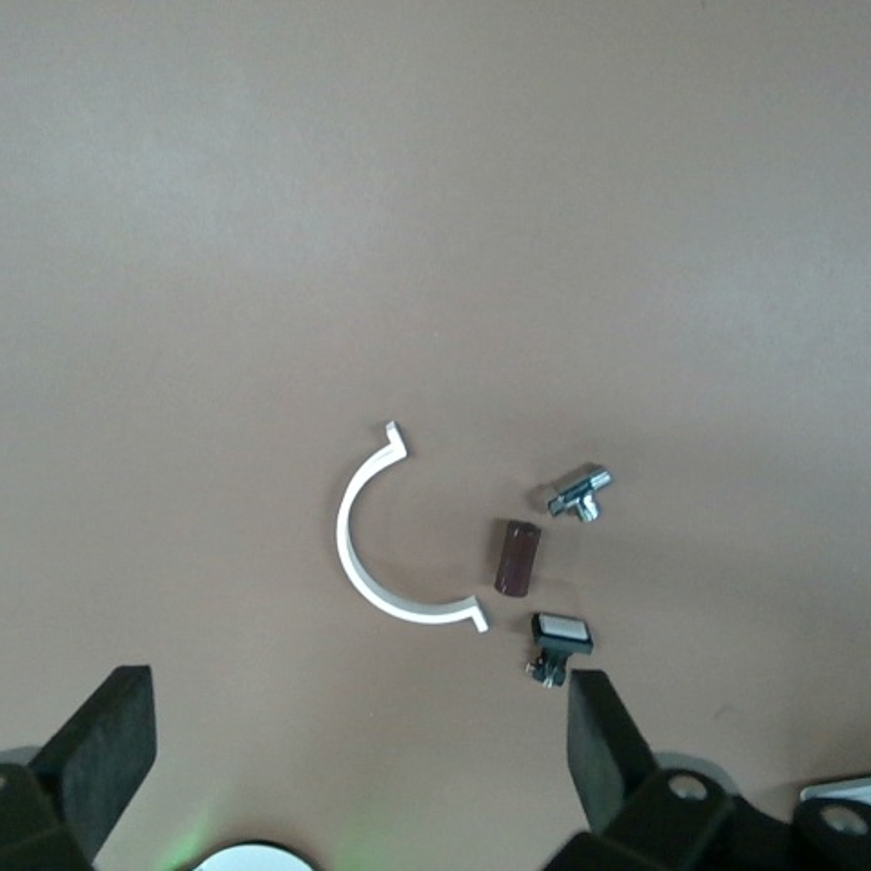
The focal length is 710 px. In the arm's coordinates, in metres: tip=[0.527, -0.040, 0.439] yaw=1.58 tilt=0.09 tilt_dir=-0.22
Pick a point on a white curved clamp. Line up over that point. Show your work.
White curved clamp: at (392, 452)
Where the gripper would land: (403, 426)
Error right in the image ≈ -0.009 m
Error up in the image ≈ -0.020 m
Image right, in the arm's axes = (cos(yaw), sin(yaw)) = (cos(1.58), sin(1.58)) = (-0.009, 1.000)
Image up, in the arm's axes = (-sin(yaw), cos(yaw)) = (-1.000, -0.009)
Move = error right × image right + error up × image up = -0.009 × (-0.009, 1.000) + (-0.020) × (-1.000, -0.009) = (0.020, -0.009) m
Target = tip + move = (0.527, -0.040) + (0.020, -0.009) = (0.547, -0.049) m
Distance to move = √(0.020² + (-0.009)²) = 0.022 m
Lined up before moving (within 0.02 m)? 0.022 ≥ 0.02, so no
